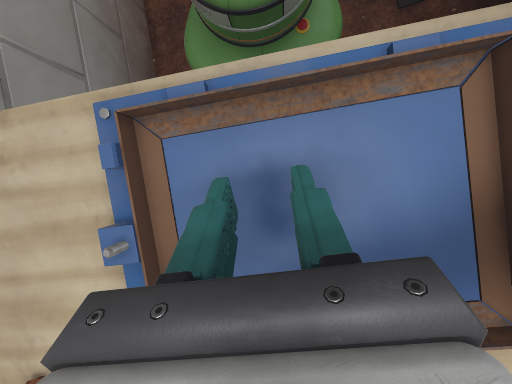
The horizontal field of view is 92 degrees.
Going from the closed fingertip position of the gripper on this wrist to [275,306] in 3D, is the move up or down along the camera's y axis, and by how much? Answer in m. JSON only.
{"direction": "down", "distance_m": 0.027}

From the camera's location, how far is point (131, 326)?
6.0 centimetres

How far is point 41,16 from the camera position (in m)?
0.593

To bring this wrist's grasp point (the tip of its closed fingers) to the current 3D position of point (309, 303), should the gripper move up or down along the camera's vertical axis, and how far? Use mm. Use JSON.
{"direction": "down", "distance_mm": 26}

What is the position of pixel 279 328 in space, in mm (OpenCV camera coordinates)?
(5, 29, 53)

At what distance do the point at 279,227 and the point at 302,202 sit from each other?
0.157 m

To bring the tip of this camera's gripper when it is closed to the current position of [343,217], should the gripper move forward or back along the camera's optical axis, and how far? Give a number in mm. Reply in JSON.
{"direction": "forward", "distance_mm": 102}

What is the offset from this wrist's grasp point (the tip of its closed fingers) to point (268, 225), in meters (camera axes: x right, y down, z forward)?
(0.009, 0.036, 0.111)

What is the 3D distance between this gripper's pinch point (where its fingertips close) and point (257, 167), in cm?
11.1

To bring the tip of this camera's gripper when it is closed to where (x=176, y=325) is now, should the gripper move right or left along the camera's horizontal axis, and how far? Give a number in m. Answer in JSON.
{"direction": "left", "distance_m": 0.023}

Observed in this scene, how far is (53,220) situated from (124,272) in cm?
11.3

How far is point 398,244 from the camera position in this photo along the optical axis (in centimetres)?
25.1

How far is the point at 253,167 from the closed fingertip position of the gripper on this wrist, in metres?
0.111

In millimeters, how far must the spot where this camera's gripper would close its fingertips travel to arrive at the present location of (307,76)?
135

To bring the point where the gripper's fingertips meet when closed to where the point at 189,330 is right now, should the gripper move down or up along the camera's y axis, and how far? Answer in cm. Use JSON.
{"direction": "down", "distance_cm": 3.2}

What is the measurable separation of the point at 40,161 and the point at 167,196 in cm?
17.1

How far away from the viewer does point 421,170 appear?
0.243 metres

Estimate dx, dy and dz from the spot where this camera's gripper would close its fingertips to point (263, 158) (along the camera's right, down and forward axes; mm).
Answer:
(4, -34, 106)

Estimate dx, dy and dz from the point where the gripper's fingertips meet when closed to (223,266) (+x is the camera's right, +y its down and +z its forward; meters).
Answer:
(-0.019, 0.034, -0.041)

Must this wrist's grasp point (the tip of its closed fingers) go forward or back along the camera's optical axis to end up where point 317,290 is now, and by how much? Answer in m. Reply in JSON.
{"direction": "back", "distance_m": 0.094}
